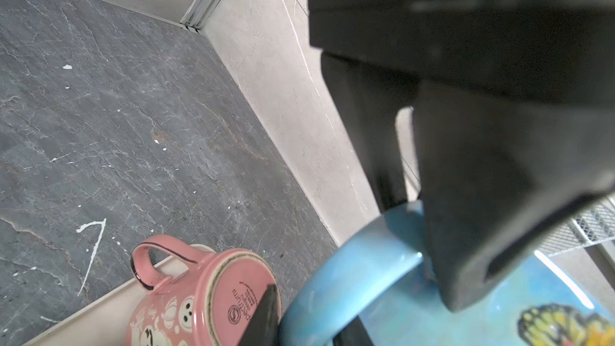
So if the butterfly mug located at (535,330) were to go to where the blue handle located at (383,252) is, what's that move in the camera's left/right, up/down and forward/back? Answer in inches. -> left by 2.1 in / up by 1.1 in / back by 0.5 in
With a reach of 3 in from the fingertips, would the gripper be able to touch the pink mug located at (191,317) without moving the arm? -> no
